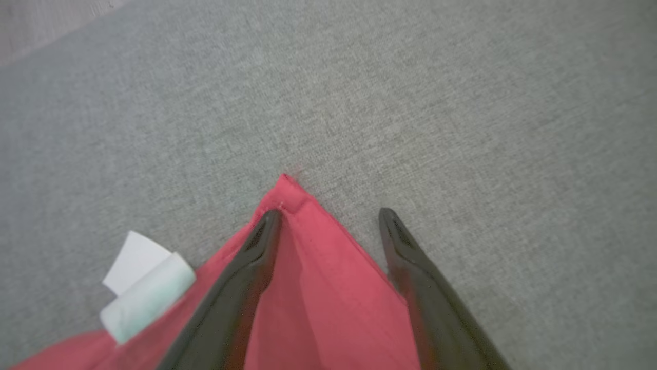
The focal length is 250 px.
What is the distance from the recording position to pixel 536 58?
0.415ft

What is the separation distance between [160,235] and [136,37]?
0.110m

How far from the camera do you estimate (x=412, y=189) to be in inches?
4.54

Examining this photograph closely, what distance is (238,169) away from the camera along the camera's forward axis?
119mm

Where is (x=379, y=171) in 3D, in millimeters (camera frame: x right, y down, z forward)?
(23, -11, 116)

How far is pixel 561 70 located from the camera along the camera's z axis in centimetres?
12.6

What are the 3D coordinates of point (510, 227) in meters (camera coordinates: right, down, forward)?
(0.084, 0.014, 0.114)

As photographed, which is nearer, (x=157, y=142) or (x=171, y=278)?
(x=171, y=278)

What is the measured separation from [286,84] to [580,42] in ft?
0.530

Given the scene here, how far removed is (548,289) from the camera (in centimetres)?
11.1

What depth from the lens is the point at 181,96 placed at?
0.412 ft

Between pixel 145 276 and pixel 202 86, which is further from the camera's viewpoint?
pixel 202 86

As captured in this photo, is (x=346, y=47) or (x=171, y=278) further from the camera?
(x=346, y=47)

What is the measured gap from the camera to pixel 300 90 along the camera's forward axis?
12.4 centimetres

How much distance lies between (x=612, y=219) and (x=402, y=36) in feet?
0.453

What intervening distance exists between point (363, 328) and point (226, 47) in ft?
0.494

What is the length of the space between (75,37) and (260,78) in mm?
112

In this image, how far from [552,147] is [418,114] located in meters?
0.068

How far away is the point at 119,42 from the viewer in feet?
0.429

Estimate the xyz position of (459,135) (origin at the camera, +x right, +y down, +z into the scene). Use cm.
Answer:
(6.2, -2.9, 11.9)

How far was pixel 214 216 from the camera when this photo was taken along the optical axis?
0.379ft
